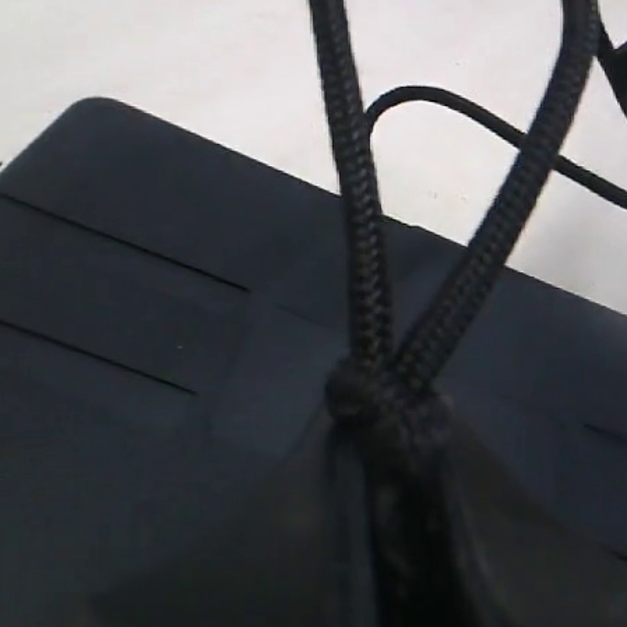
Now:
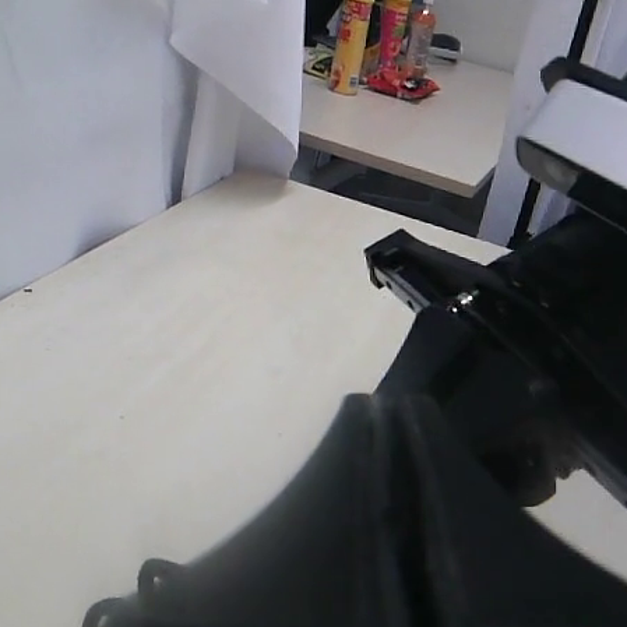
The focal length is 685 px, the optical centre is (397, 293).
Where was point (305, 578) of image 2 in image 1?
on the gripper
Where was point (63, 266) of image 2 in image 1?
out of view
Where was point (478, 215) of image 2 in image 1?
out of view
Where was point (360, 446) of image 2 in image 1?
on the gripper
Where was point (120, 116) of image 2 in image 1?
out of view
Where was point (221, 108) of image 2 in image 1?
out of view
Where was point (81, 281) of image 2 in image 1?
out of view
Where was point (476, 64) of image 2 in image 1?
out of view
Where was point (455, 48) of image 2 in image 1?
out of view
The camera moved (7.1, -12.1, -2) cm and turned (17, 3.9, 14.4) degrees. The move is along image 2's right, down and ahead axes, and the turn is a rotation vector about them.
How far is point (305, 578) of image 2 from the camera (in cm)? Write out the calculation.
Same point in image 1: it moves with the camera, so can't triangulate
Estimated depth ≈ 6.2 cm
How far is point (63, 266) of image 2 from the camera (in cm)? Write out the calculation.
Same point in image 1: out of view, so can't triangulate
Estimated depth ≈ 66.4 cm
